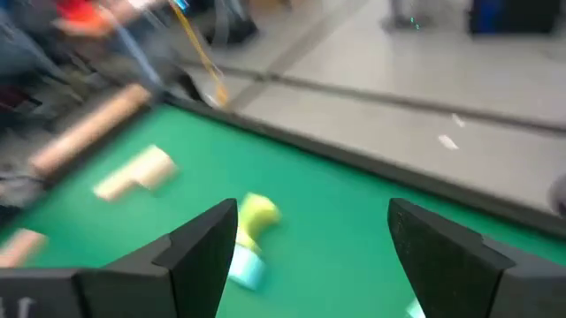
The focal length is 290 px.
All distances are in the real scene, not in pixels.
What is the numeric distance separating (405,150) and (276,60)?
1.451 metres

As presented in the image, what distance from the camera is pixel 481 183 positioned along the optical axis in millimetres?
1141

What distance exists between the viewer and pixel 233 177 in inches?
16.58

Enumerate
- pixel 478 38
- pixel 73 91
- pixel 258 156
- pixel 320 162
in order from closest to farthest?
pixel 320 162
pixel 258 156
pixel 478 38
pixel 73 91

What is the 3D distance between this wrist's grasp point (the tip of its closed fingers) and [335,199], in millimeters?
242

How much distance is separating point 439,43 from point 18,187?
7.252 ft

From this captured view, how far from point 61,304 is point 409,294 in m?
0.277

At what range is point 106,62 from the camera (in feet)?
9.680

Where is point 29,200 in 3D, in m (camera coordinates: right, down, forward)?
(-0.455, 0.071, 0.504)

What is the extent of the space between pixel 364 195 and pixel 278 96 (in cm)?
174.4

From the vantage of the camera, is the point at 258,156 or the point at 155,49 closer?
the point at 258,156

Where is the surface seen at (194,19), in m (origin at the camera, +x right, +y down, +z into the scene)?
(-1.041, -1.616, 3.260)

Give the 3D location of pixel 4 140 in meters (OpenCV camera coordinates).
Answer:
(-2.684, -0.185, 2.710)

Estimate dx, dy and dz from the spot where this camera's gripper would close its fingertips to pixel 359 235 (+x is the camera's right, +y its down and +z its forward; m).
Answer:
(0.070, 0.062, 0.195)

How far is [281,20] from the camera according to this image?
2.962m

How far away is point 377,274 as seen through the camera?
0.892 ft

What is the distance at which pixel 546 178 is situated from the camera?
3.546 feet

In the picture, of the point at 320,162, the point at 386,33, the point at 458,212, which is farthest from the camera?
the point at 386,33

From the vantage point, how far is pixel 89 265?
38.2 centimetres

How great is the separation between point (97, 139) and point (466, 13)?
2.443 metres

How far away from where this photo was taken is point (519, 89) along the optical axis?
55.96 inches

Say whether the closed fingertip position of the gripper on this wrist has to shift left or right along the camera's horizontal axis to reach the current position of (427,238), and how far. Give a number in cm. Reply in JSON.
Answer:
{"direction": "right", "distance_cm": 3.0}

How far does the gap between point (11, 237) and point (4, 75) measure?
315.0cm

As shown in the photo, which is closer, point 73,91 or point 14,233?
point 14,233

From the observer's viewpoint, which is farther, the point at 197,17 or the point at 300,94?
the point at 197,17

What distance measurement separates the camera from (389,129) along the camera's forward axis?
1488 mm

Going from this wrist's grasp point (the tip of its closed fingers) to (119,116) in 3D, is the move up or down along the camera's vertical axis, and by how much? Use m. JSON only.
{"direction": "up", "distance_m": 0.116}
